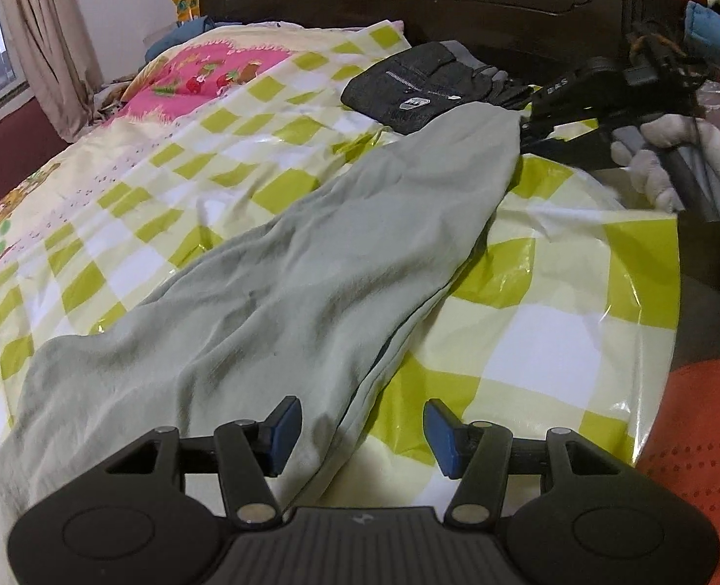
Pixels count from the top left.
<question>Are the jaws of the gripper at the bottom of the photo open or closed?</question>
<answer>The gripper is open.</answer>
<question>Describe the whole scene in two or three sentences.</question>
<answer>A pale grey-green garment is stretched out across a shiny yellow-green and white checkered sheet, with folded dark clothing beyond it. A gloved hand at the right holds a black gripping tool at the far end of the garment. Patterned pink and cream fabric and a beige curtain are visible at the upper left.</answer>
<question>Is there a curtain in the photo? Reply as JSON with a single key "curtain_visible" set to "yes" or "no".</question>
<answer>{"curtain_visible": "yes"}</answer>
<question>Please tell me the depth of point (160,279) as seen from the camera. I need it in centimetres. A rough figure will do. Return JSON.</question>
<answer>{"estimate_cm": 28}</answer>
